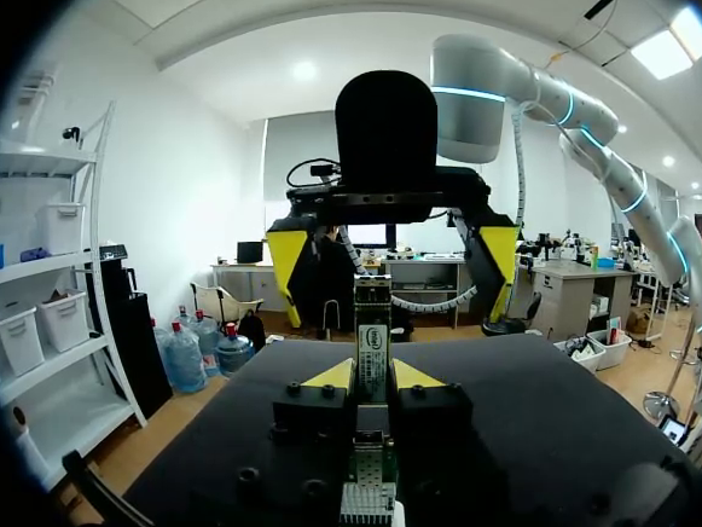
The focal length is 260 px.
(1) From the camera, how far is the spot at (404,241)? No need to be exact.
Solution: 9 ft.
(2) depth of the spot at (214,254) relative to the spot at (580,288), how much more
No need to be exact.
Solution: 4 ft.
(3) Can you tell me whether the spot at (295,155) or the optical module at (372,337) is closer to the camera?
Solution: The optical module at (372,337).
